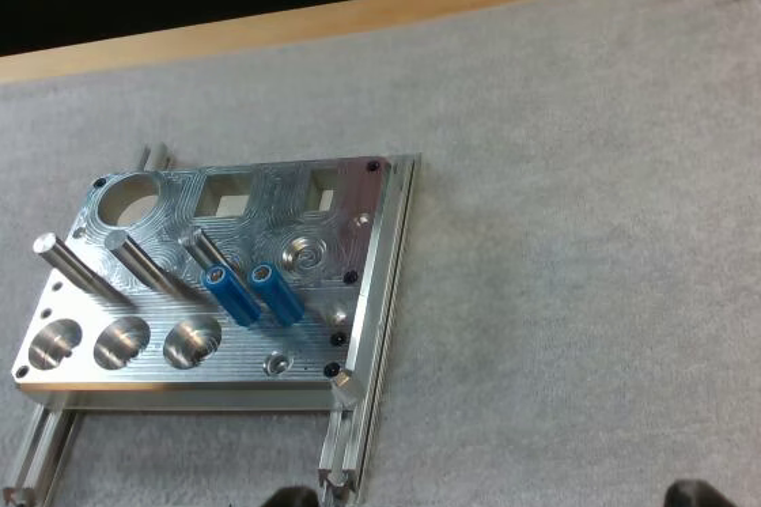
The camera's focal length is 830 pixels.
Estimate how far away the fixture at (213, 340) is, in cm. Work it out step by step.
True size ≈ 24.6 cm
Edges: (26, 332), (386, 348)
Apparent size = √((386 - 26)² + (348 - 332)²) = 360 px
Distance = focal length × true size / apparent size = 830 × 24.6 / 360 = 56.7 cm
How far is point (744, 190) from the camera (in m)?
0.578
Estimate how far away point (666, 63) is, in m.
0.656
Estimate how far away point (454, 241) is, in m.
0.606
